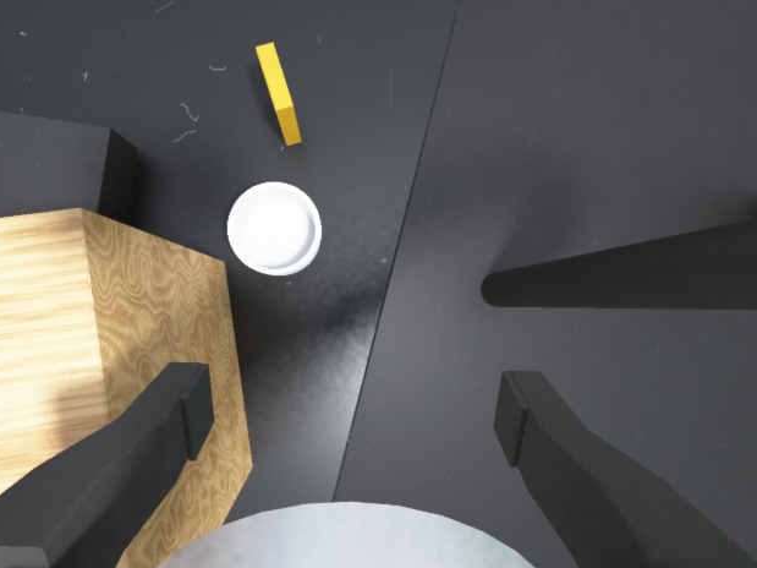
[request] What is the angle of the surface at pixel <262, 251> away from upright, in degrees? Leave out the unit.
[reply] 90
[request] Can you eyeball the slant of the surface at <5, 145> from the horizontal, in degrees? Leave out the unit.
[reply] 0
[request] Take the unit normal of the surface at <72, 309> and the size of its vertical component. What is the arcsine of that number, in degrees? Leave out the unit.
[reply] 90
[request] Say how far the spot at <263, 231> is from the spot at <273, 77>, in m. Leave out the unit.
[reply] 0.101
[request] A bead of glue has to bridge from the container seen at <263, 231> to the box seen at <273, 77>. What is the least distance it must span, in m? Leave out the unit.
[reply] 0.038
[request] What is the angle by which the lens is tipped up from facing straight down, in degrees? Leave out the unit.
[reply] 6
